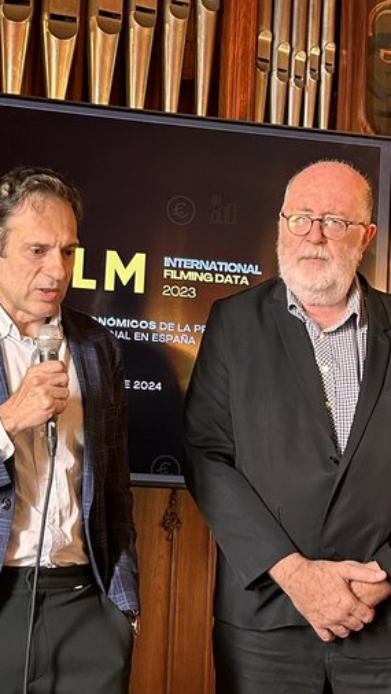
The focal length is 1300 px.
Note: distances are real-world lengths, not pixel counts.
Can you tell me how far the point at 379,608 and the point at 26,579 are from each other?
2.29 ft

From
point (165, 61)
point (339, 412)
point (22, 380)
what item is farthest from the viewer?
point (165, 61)

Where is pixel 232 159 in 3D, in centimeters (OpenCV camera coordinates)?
(11, -57, 395)

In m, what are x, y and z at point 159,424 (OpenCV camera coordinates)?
(-0.11, 0.23, 3.83)

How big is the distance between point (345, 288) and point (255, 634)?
2.23 feet

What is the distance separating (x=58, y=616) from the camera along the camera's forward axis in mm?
2173

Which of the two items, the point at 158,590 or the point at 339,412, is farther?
the point at 158,590

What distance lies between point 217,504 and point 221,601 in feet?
0.66

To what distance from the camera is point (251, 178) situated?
3.97m

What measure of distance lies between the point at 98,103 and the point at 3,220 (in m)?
1.74

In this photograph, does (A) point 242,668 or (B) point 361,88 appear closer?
(A) point 242,668

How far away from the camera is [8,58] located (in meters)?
3.81

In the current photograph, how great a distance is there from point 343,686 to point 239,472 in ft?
1.45

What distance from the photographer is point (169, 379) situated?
3853 millimetres

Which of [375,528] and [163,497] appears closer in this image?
[375,528]

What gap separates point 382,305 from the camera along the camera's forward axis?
2.59m

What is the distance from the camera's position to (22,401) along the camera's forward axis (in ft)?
6.60

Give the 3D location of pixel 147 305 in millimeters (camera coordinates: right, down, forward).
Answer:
(-143, -125, 3853)

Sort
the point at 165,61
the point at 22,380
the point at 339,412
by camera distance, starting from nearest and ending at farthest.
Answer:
the point at 22,380, the point at 339,412, the point at 165,61

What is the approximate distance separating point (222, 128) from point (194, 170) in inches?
6.3

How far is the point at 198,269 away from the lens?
3910mm

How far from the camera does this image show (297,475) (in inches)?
96.9

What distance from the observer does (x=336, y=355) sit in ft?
8.29
